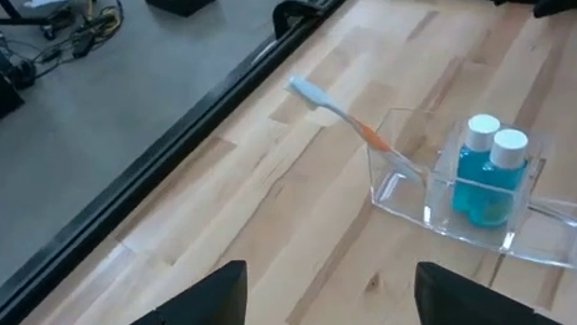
From the wrist cam's viewpoint, getting the tool on the toothbrush at (x=300, y=86) means going up.
Relative to the camera, the toothbrush at (x=300, y=86) sits at a depth of 11.3 in.
The lateral offset of the toothbrush at (x=300, y=86) from the gripper fingertips is 0.3 in to the left.
